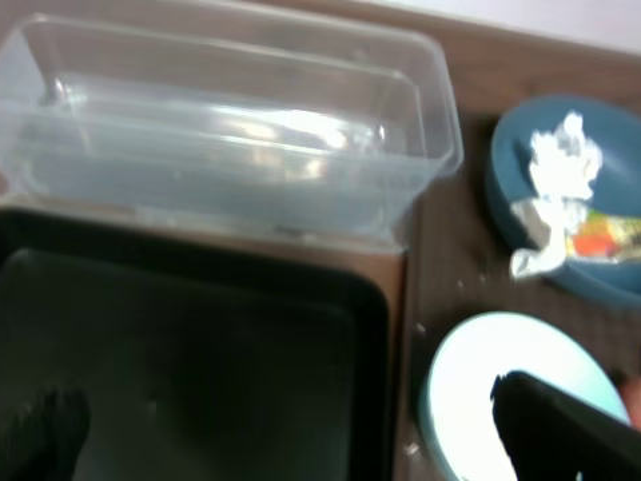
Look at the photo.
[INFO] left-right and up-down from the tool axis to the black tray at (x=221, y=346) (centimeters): 4.4 left; 11.9 down
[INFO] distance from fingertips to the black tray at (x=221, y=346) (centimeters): 20.3
